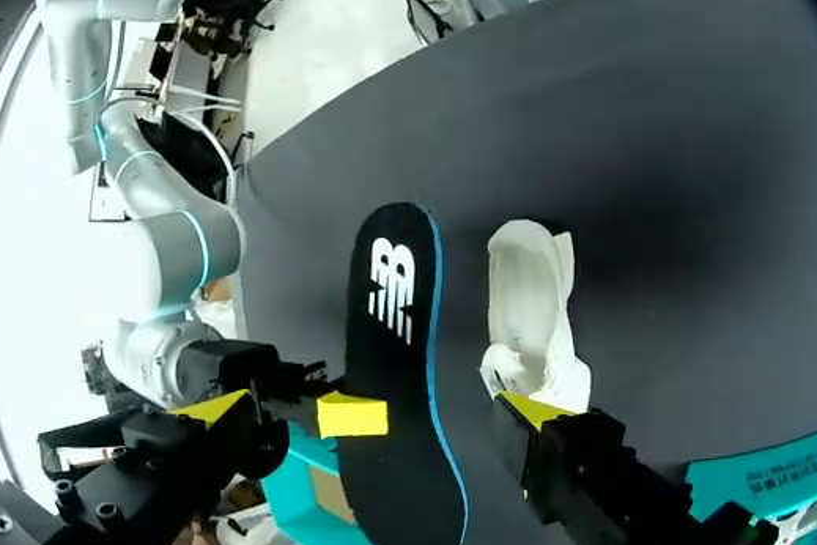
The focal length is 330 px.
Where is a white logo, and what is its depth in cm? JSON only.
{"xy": [394, 270], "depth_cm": 18.6}
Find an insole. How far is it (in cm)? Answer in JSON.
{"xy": [400, 476], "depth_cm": 17.7}
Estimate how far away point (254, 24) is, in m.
2.400
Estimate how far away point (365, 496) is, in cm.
19.2
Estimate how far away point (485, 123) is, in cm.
40.9
